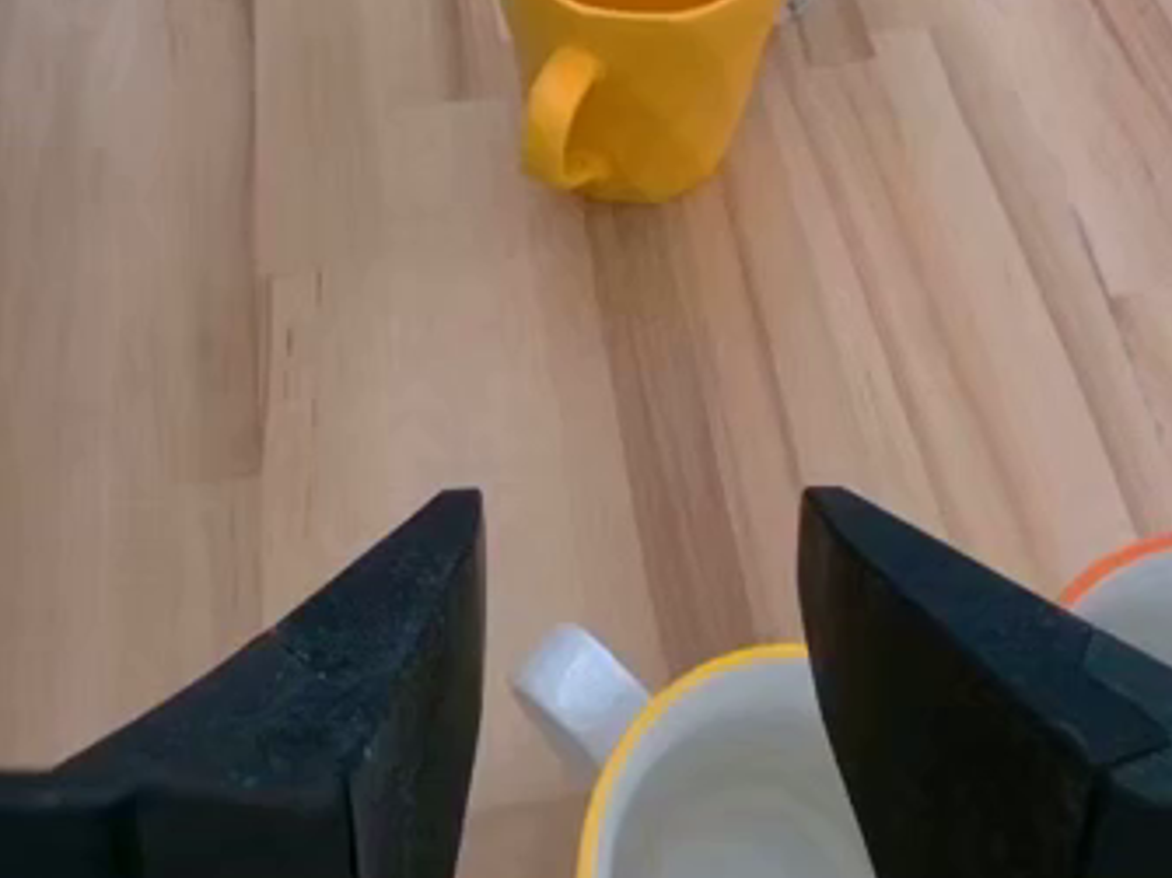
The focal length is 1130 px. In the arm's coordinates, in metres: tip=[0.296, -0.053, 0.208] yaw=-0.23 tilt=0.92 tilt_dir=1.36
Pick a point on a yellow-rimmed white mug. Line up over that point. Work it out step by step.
Yellow-rimmed white mug: pixel (722, 872)
Going straight down, the gripper lands at: (639, 764)
Error right in the picture ≈ 0.020 m
Error up in the picture ≈ -0.011 m
Picture right, in the arm's axes = (cos(yaw), sin(yaw)) = (cos(-0.23), sin(-0.23)) = (0.974, -0.228)
Picture up, in the arm's axes = (-sin(yaw), cos(yaw)) = (0.228, 0.974)
Move = error right × picture right + error up × picture up = 0.020 × (0.974, -0.228) + (-0.011) × (0.228, 0.974) = (0.017, -0.015) m
Target = tip + move = (0.296, -0.053) + (0.017, -0.015) = (0.313, -0.068) m
Distance to move = √(0.017² + (-0.015)²) = 0.023 m
Already lined up (within 0.02 m)? 0.023 ≥ 0.02, so no
